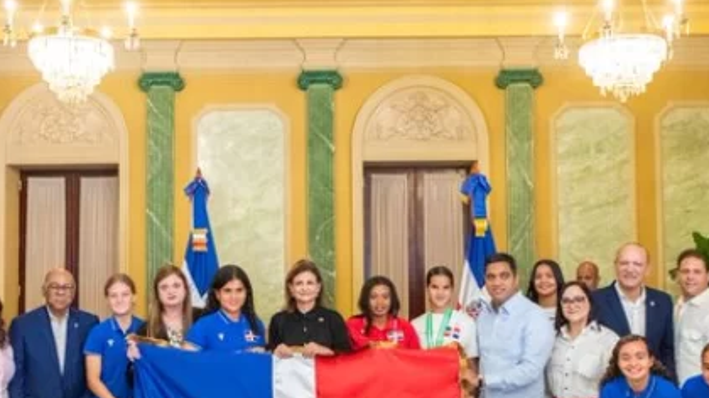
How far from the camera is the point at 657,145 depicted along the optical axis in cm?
769

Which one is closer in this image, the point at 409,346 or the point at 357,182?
the point at 409,346

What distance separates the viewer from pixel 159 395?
154 inches

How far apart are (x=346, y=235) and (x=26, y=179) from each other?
2997 mm

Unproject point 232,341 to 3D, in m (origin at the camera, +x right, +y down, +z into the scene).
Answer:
(-0.59, 0.69, 4.13)

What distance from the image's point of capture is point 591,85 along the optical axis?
7715 mm

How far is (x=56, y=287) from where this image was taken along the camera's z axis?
400 cm

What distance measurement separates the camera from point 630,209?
761 centimetres

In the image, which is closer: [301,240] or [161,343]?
[161,343]

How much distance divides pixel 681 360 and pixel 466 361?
4.07 ft

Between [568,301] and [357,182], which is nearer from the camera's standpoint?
[568,301]

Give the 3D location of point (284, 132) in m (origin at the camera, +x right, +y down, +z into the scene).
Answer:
(-0.62, -0.58, 7.64)

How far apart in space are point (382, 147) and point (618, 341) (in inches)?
160

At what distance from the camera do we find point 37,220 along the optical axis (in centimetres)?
781

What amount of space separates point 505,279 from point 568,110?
393 centimetres

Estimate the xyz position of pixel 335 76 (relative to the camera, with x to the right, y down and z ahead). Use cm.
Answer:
(-17, -106, 761)

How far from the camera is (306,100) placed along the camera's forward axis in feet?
25.1

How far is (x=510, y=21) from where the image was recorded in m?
7.54

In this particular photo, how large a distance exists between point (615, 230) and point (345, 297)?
95.7 inches

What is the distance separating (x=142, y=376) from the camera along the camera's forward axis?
3935 millimetres

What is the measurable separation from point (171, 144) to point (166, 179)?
32 centimetres
